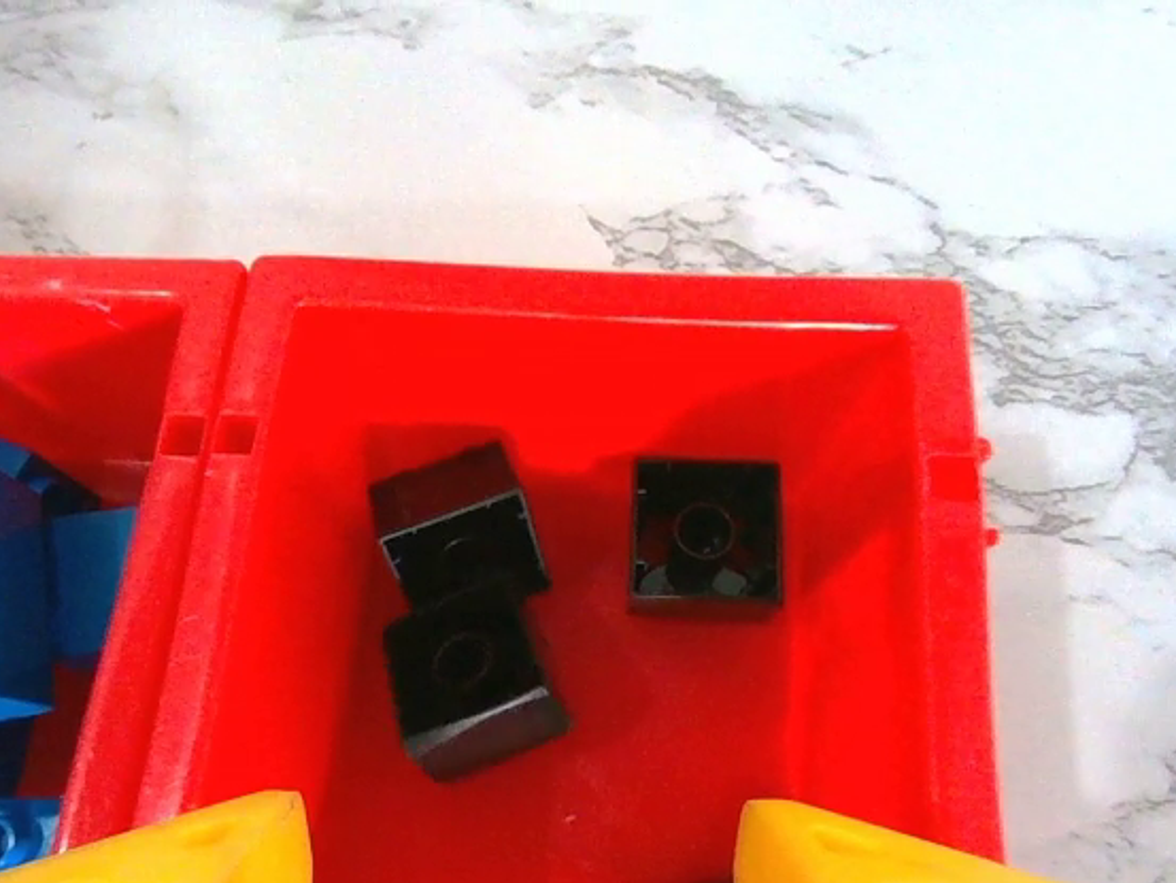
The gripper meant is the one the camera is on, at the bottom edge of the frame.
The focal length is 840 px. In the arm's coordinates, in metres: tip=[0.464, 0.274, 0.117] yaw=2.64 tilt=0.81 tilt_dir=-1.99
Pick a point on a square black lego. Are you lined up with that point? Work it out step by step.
Square black lego: pixel (473, 696)
Where the gripper would land if it went straight down: (566, 842)
Gap right in the image ≈ -0.017 m
Gap up in the image ≈ 0.026 m
Image right, in the arm's axes = (cos(yaw), sin(yaw)) = (cos(2.64), sin(2.64)) = (-0.877, 0.481)
Image up, in the arm's axes = (-sin(yaw), cos(yaw)) = (-0.481, -0.877)
Move = gap right × image right + gap up × image up = -0.017 × (-0.877, 0.481) + 0.026 × (-0.481, -0.877) = (0.002, -0.031) m
Target = tip + move = (0.464, 0.274) + (0.002, -0.031) = (0.466, 0.243) m
Length of the move = √(0.002² + (-0.031)²) = 0.031 m
Lined up (within 0.02 m)? 0.031 ≥ 0.02, so no
